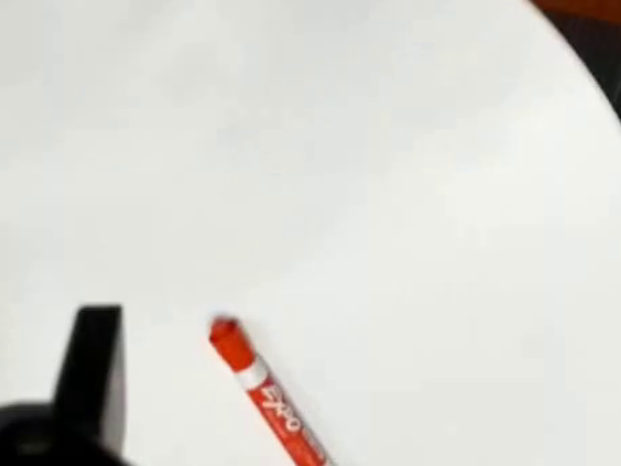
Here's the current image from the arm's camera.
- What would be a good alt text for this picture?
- A red Expo marker lies on a white table with a curved edge, with a black gripper part at the lower left.
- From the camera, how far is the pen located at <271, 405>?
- The camera is separated from the pen located at <271, 405> by 55.6 cm.
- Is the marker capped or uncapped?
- The marker has its cap on.
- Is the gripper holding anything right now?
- No, nothing visible
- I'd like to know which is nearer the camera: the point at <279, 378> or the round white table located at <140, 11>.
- Of the point at <279, 378> and the round white table located at <140, 11>, nearest the camera position is the round white table located at <140, 11>.
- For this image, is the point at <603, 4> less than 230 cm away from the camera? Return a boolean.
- True
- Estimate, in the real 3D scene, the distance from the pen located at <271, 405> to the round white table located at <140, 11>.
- In the real scene, the pen located at <271, 405> and the round white table located at <140, 11> are separated by 22.6 cm, point to point.
